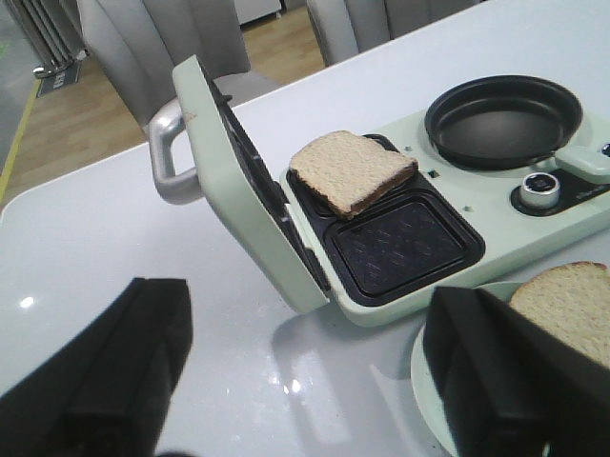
Question: Determine the distance from the spot at (221, 43) to the spot at (209, 393). (in centimeters) Number only.
Answer: 137.7

Question: How far from the camera would you say the spot at (157, 177) is (centimeters)? Number only.
Answer: 34.9

Question: Quick one: depth of the spot at (436, 290) (centimeters)? Number only.
Answer: 10.6

Question: For this image, determine the depth of the spot at (35, 346). (in centimeters) Number only.
Answer: 56.4

Question: What's the z-distance of the spot at (221, 43) from the camera (centimeters)? Number only.
Answer: 160.3

Question: How far off is the spot at (379, 275) from the spot at (35, 346) (centimeters)? Number only.
Answer: 42.4

Question: The spot at (487, 383) — depth (centimeters)? Number only.
Answer: 7.8

Question: How far is the spot at (157, 177) located from the spot at (487, 383) (centimeters)? Number only.
Answer: 31.0

